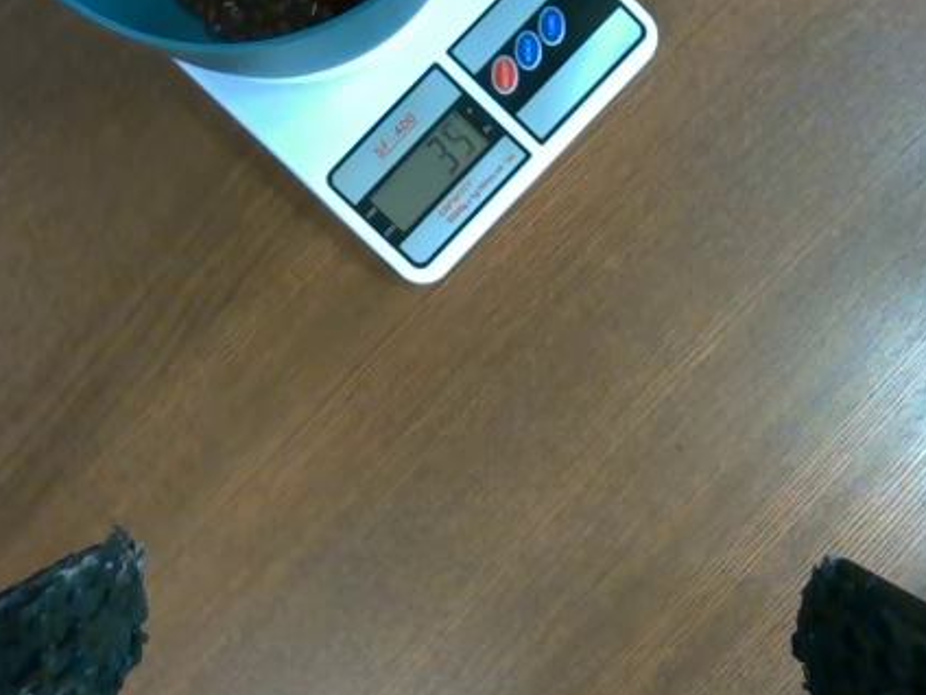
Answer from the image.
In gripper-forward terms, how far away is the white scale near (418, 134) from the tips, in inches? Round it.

9 in.

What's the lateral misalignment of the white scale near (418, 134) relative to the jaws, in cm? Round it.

3 cm to the left.

